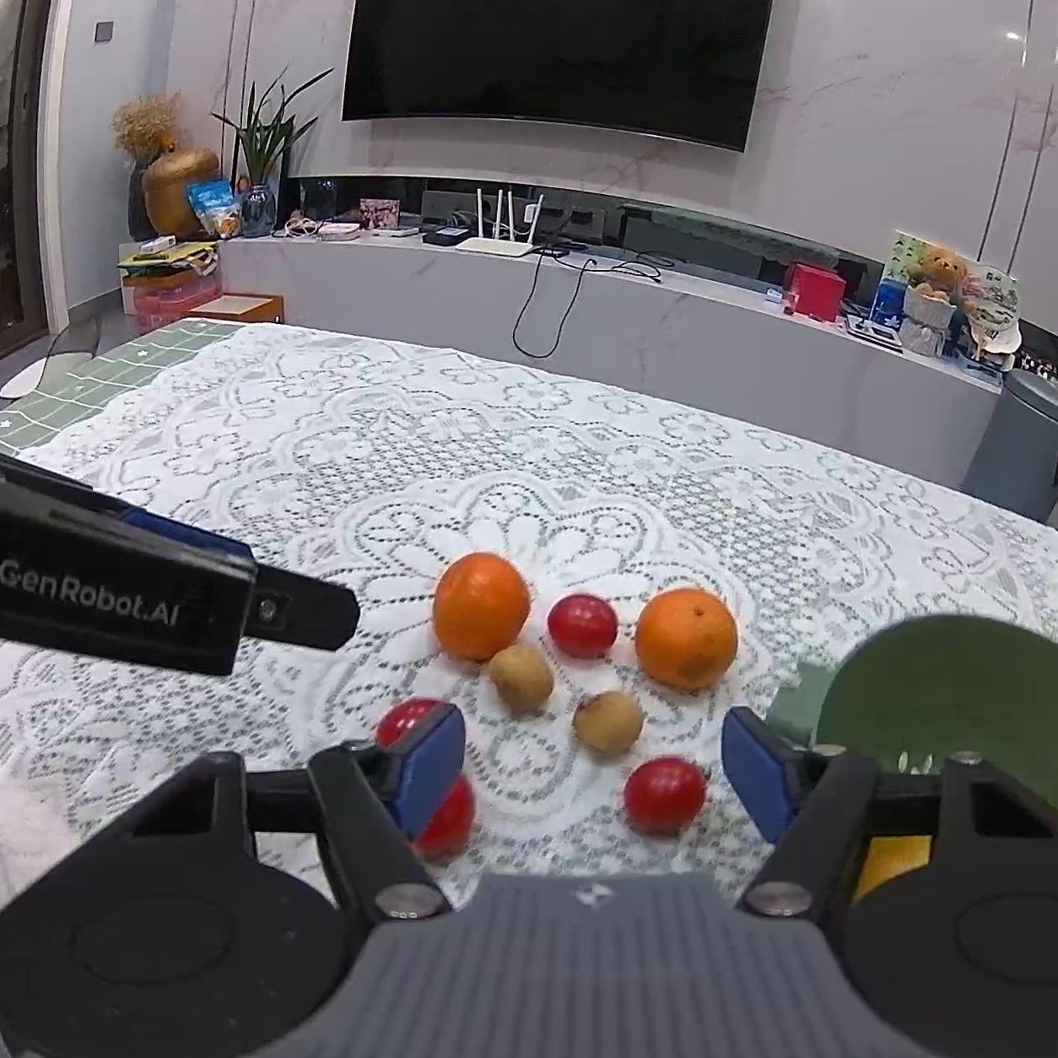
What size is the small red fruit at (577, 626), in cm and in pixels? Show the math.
True span ≈ 3.2 cm
Opposite edges: (547, 626), (618, 626)
Apparent span = 618 - 547 = 71 px
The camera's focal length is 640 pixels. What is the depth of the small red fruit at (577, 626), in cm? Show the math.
Depth = focal length · true span / apparent span = 640 · 3.2 / 71 = 28.8 cm
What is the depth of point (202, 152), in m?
1.566
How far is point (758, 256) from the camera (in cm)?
160.3
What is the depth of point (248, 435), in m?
0.424
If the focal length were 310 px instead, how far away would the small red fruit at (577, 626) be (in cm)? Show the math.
Depth = focal length · true span / apparent span = 310 · 3.2 / 71 = 14.0 cm
